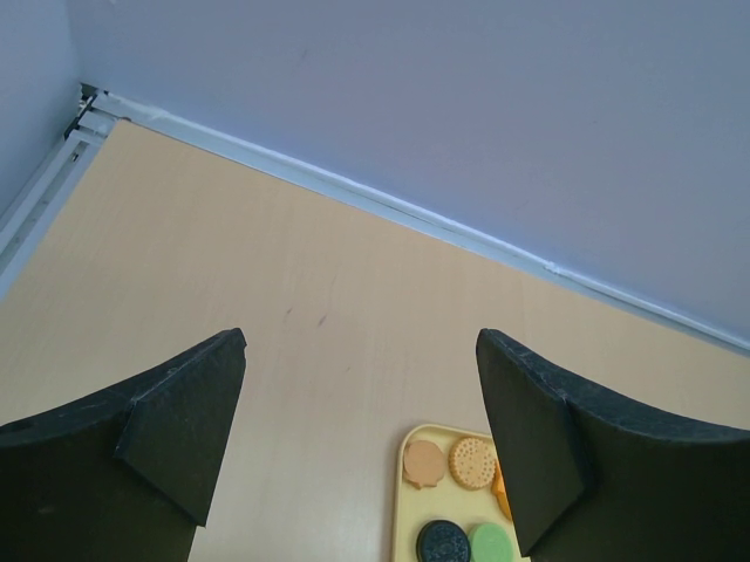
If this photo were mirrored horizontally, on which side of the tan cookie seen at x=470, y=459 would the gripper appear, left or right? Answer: Right.
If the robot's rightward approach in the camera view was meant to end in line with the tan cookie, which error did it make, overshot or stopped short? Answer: Stopped short.
